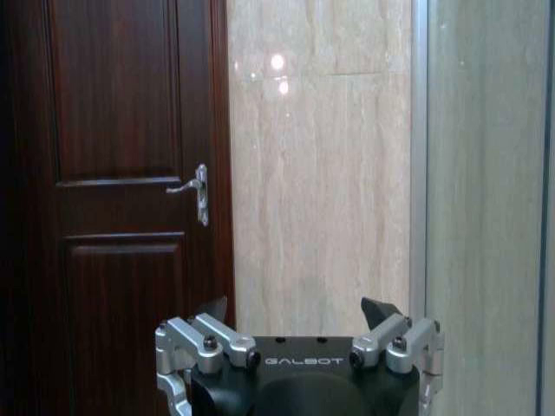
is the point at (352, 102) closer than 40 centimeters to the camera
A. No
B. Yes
A. No
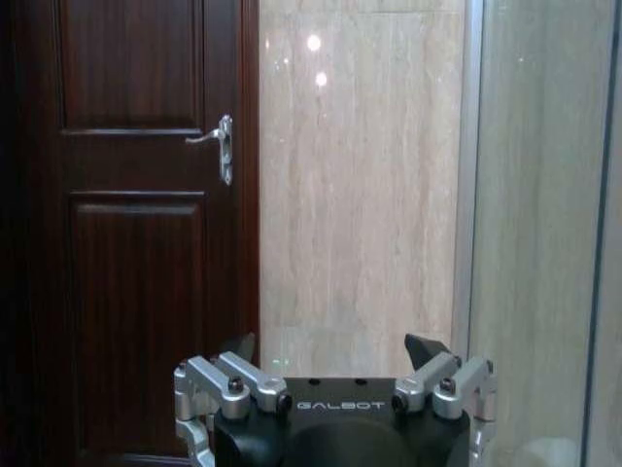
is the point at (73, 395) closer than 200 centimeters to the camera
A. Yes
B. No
A. Yes
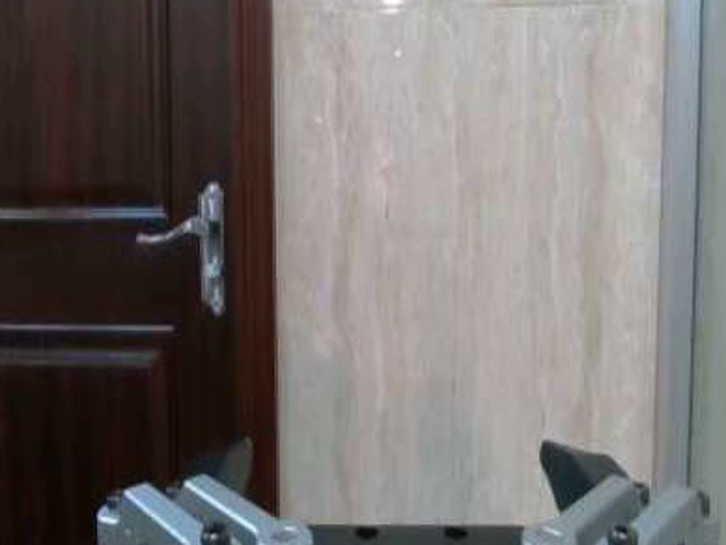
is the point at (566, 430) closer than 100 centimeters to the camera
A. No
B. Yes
B. Yes
